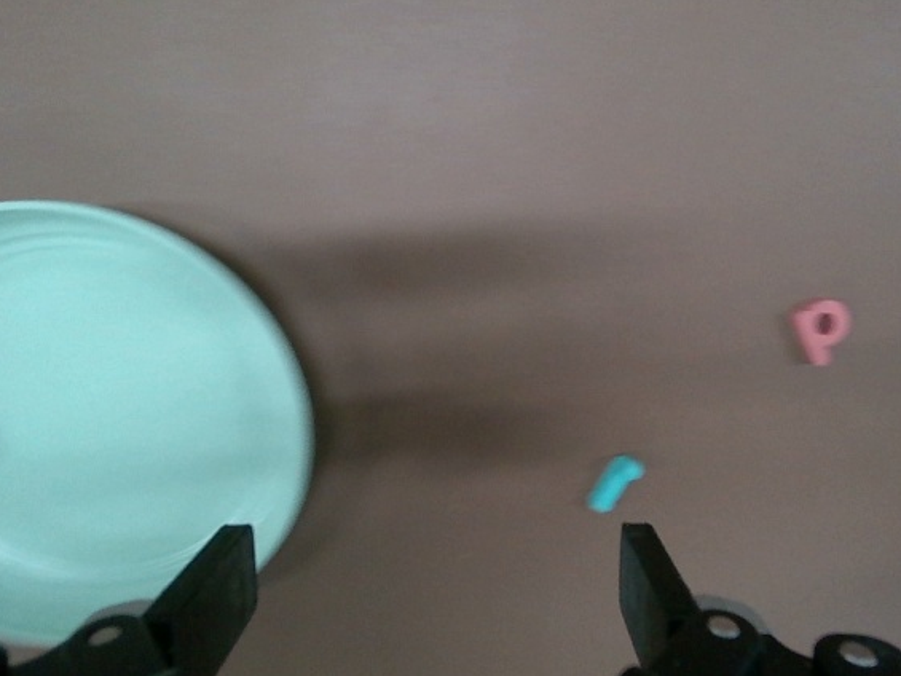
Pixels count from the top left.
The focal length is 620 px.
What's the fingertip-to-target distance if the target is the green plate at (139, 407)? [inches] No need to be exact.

About 7 inches straight-line.

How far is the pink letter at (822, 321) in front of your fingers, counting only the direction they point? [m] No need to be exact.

It's 0.16 meters.

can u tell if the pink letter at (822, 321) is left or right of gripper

Right!

